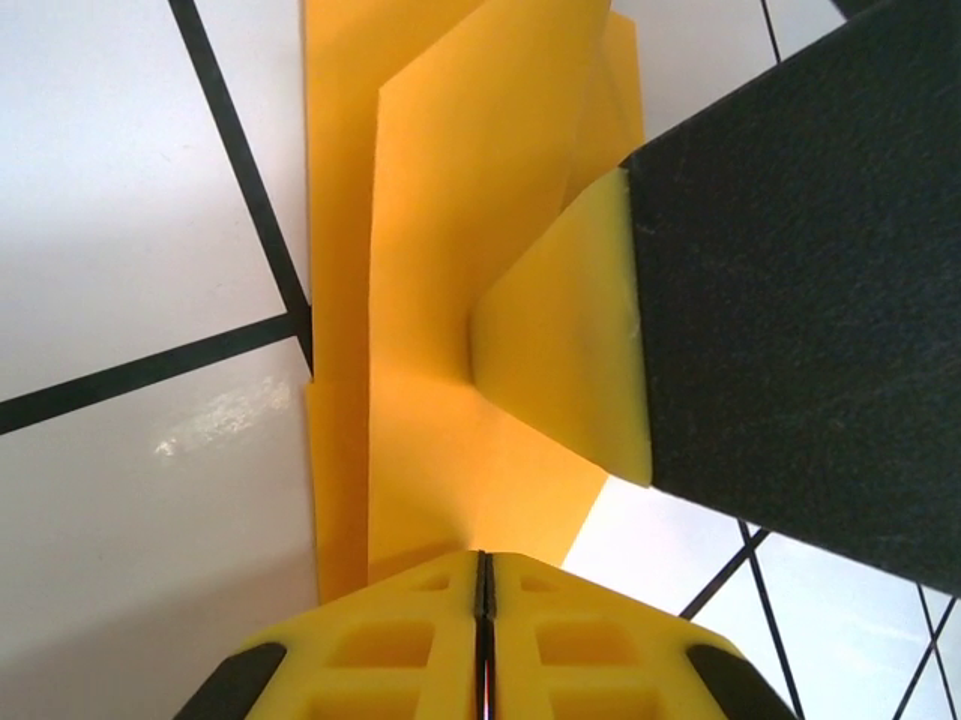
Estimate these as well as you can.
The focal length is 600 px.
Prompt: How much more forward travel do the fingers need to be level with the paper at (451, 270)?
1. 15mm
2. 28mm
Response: 2.

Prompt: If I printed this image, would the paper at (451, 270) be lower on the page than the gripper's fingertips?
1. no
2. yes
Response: 1.

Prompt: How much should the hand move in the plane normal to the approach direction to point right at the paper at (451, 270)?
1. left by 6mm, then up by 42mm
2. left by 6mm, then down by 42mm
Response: 1.

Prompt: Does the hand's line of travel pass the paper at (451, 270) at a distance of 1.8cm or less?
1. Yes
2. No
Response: 2.

